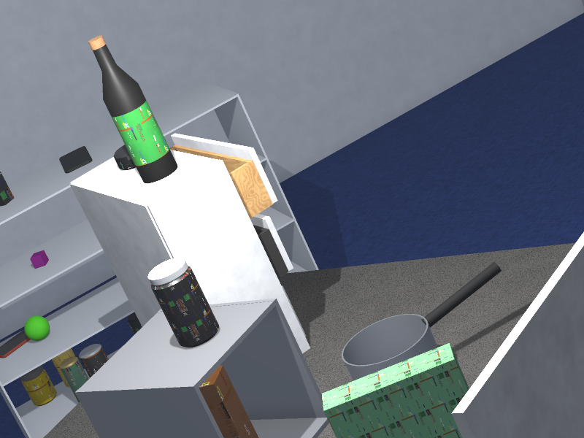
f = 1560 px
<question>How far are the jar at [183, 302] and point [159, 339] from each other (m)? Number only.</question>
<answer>0.16</answer>
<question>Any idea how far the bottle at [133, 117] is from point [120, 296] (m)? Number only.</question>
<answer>1.25</answer>
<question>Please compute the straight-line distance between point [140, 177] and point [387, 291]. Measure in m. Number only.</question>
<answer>0.57</answer>
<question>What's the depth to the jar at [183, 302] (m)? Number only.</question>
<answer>2.70</answer>
